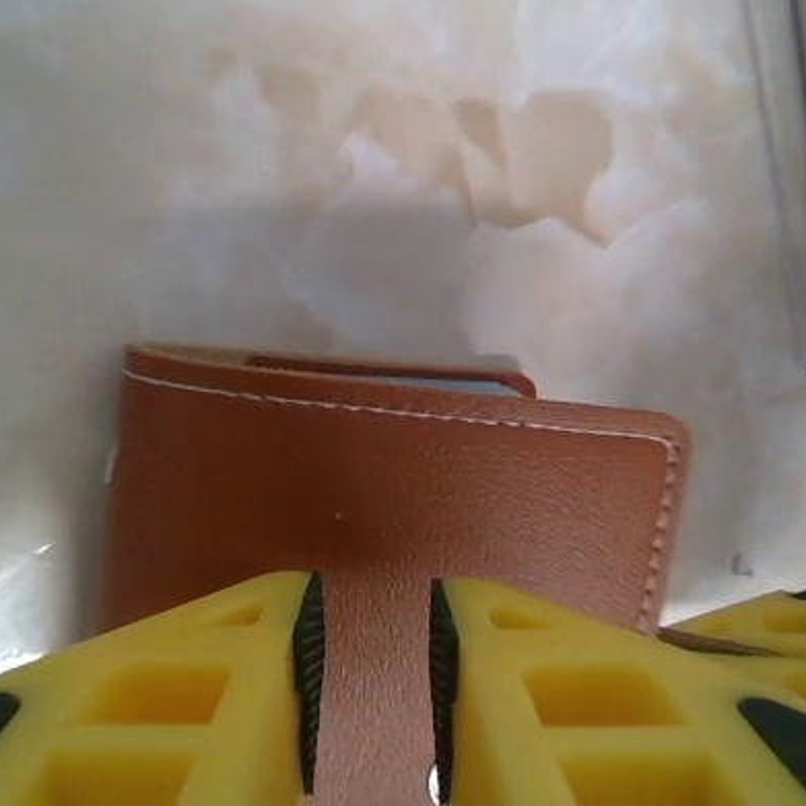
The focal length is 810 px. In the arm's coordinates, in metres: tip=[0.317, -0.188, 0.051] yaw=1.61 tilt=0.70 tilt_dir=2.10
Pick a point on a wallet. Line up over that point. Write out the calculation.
Wallet: at (382, 477)
Spot straight below the gripper: (335, 583)
Offset right in the picture ≈ 0.007 m
Offset up in the picture ≈ 0.013 m
Picture right, in the arm's axes = (cos(yaw), sin(yaw)) = (cos(1.61), sin(1.61)) = (-0.039, 0.999)
Picture up, in the arm's axes = (-sin(yaw), cos(yaw)) = (-0.999, -0.039)
Move = offset right × picture right + offset up × picture up = 0.007 × (-0.039, 0.999) + 0.013 × (-0.999, -0.039) = (-0.013, 0.006) m
Goal = tip + move = (0.317, -0.188) + (-0.013, 0.006) = (0.304, -0.182) m
Distance to move = √((-0.013)² + 0.006²) = 0.014 m
Lined up already (within 0.02 m)? 0.014 < 0.02, so yes
